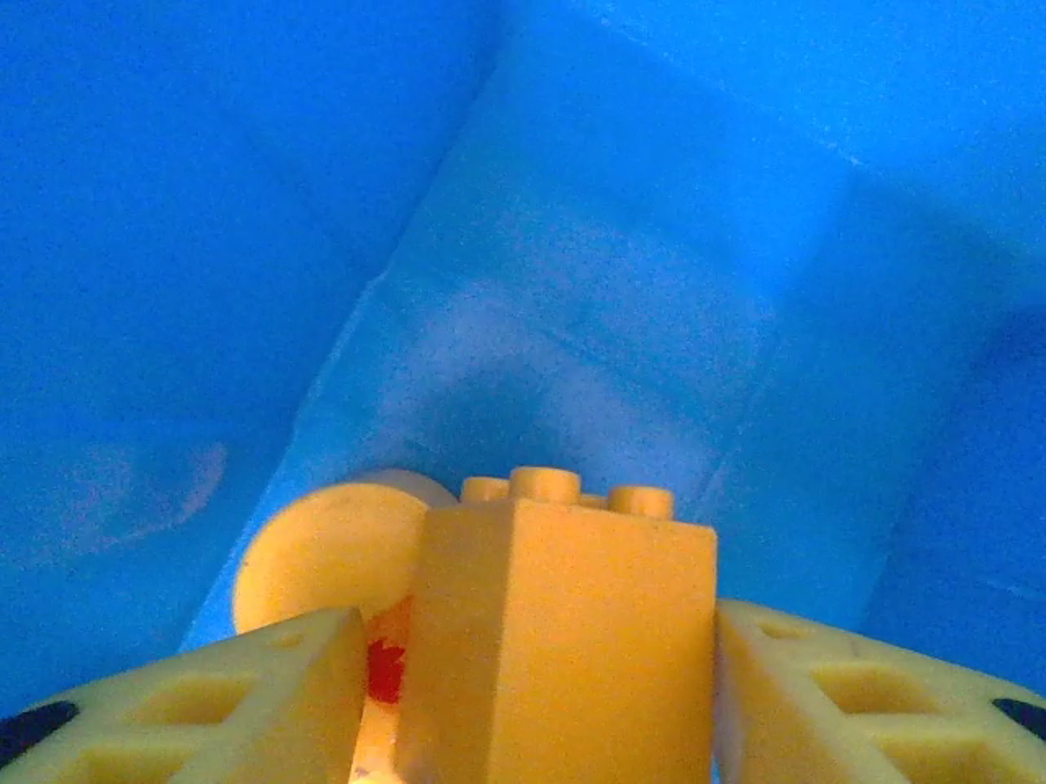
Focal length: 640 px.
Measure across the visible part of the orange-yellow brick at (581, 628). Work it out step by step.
Real size ≈ 4.4 cm
Endpoints: (408, 624), (712, 631)
Size in the image = sqrt((712 - 408)^2 + (631 - 624)^2) = 304 px
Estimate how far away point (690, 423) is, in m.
0.139
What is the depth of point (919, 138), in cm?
12.7
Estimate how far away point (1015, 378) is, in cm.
13.2
